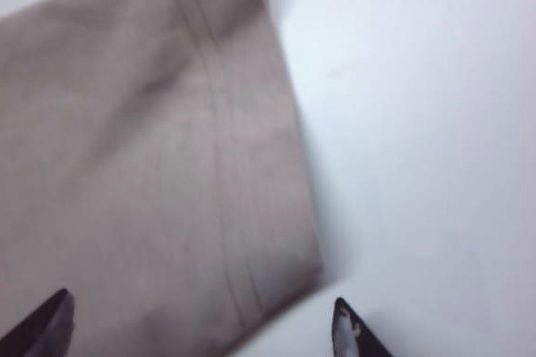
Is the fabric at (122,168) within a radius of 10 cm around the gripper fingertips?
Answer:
Yes
